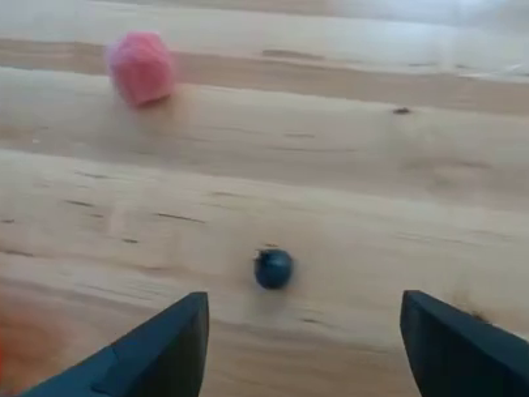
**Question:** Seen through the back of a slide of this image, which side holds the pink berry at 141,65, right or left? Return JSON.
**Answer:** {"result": "right"}

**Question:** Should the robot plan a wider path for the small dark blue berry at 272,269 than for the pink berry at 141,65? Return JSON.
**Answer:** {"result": "no"}

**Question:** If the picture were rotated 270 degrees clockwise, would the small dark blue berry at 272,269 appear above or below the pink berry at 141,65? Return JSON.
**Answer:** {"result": "above"}

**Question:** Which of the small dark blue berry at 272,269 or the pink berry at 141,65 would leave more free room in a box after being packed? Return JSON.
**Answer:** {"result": "the small dark blue berry"}

